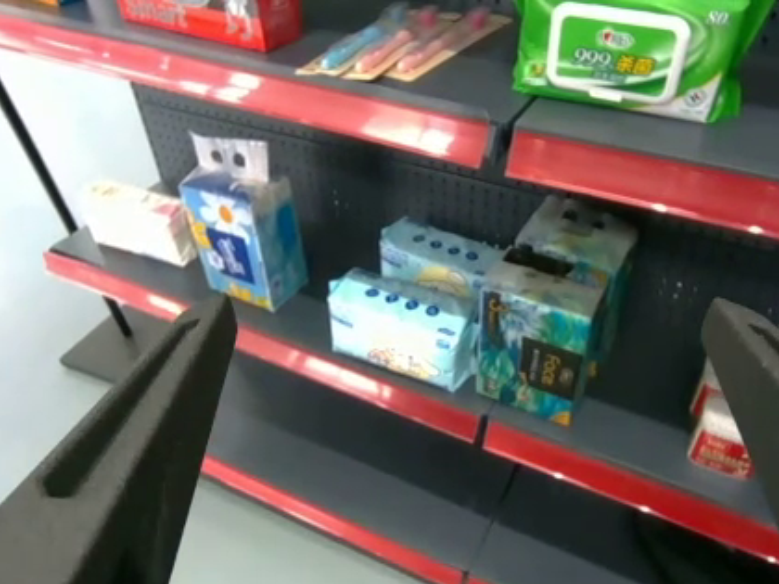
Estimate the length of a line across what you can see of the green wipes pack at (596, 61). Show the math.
Physical size ~ 18.7 cm
Opposite edges: (518, 61), (739, 61)
Apparent size = 739 - 518 = 221 px
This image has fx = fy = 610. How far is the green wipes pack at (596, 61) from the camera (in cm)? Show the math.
Depth = focal length * physical size / apparent size = 610 * 18.7 / 221 = 51.6 cm
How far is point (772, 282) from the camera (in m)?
0.798
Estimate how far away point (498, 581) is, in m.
1.012
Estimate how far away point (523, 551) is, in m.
1.047
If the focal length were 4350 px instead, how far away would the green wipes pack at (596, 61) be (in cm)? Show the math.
Depth = focal length * physical size / apparent size = 4350 * 18.7 / 221 = 368.1 cm
